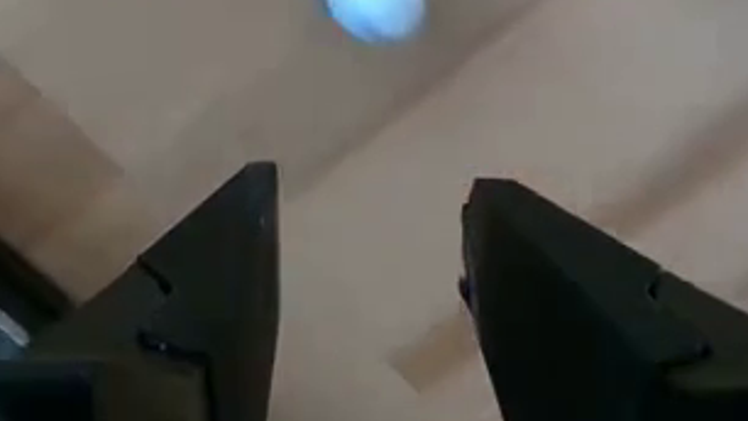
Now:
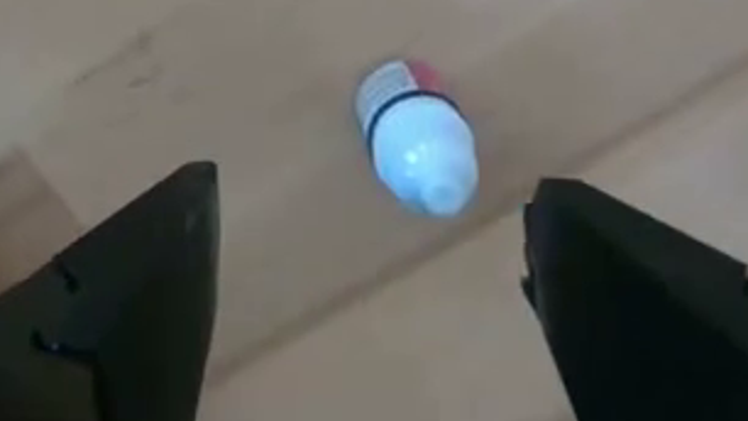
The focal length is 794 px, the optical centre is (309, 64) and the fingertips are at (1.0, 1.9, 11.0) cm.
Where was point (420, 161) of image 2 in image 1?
out of view
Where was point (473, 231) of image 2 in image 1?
[437, 80]
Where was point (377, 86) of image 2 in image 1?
out of view
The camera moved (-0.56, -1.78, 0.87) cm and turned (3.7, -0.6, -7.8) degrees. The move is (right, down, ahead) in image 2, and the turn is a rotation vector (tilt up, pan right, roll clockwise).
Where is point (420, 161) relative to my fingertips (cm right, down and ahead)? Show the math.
Match in image 1: out of view, so can't triangulate
Estimated depth ≈ 12.8 cm
Right of the camera = (x - centre x) · depth / focal length = (420 - 309) · 12.8 / 794 = 1.8 cm
Down from the camera = (y - centre y) · depth / focal length = (161 - 64) · 12.8 / 794 = 1.6 cm
Offset = (right, down, depth) - fingertips = (1.8, 1.6, 12.8) - (1.0, 1.9, 11.0) = (0.8, -0.3, 1.8) cm
Would closing now pinch that exact spot? no
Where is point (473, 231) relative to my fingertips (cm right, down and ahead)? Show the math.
Match in image 1: (437, 80)
Lens distortion: small
Without the rotation = (437, 80) rotated by (-3.7, 0.6, 7.8) degrees = (439, 149)
Disparity in y = 149 - 231 = -82 px
Pixels from centre = 149 - 64 = 85 px
Depth = (focal length · move down - pixels from centre · move ahead) / disparity = (794 · (-1.78) - 85 · 0.87) / (-82) = (-1413.32 - 73.95) / (-82) = -1487.27 / (-82) = 18.1 cm
Right of the camera = (x - centre x) · depth / focal length = (473 - 309) · 18.1 / 794 = 3.7 cm
Down from the camera = (y - centre y) · depth / focal length = (231 - 64) · 18.1 / 794 = 3.8 cm
Offset = (right, down, depth) - fingertips = (3.7, 3.8, 18.1) - (1.0, 1.9, 11.0) = (2.7, 1.9, 7.1) cm
Would closing now pinch that exact spot? no
